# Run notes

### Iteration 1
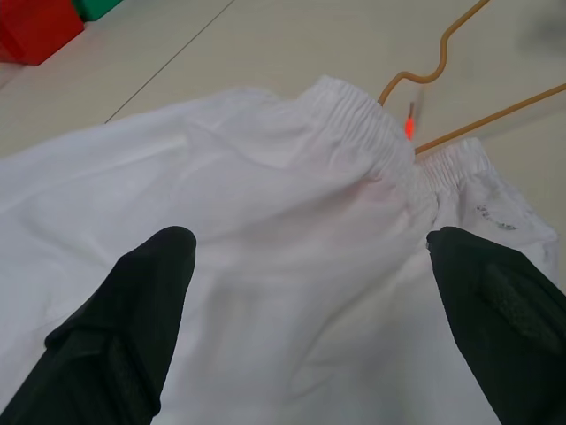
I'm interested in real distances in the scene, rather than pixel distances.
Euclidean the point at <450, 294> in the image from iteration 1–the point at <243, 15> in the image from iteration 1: 44.4 centimeters

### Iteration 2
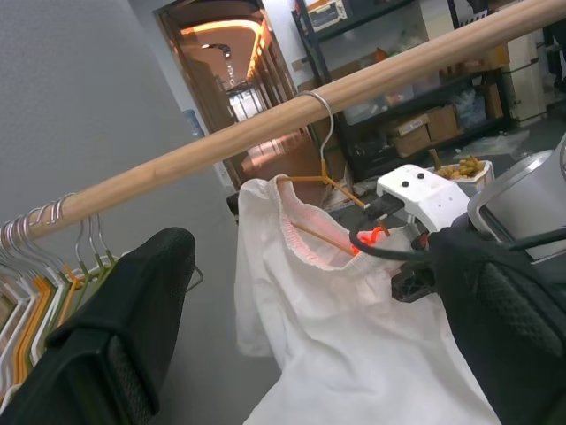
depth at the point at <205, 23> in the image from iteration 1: 43.2 centimeters
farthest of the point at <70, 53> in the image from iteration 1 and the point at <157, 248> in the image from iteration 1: the point at <70, 53> in the image from iteration 1
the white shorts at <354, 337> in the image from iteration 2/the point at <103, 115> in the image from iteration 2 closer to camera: the white shorts at <354, 337> in the image from iteration 2
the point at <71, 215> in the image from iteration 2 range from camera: 28.9 centimeters
